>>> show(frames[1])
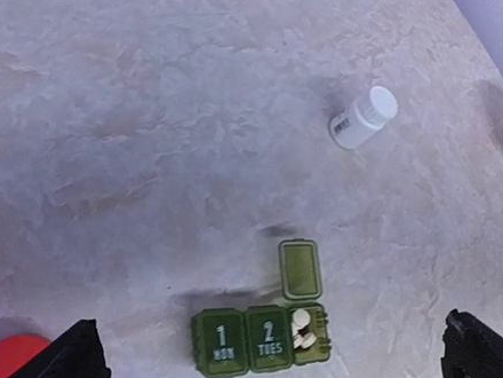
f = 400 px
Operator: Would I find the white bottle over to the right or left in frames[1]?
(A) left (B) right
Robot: (B)
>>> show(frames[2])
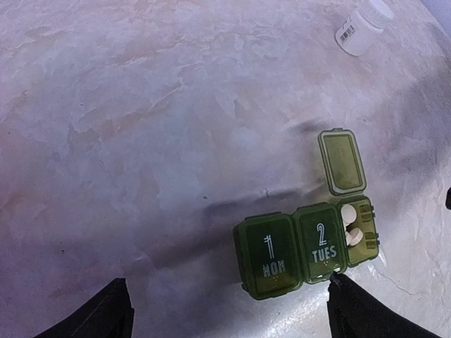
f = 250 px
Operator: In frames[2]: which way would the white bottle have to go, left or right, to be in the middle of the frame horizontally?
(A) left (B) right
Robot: (A)
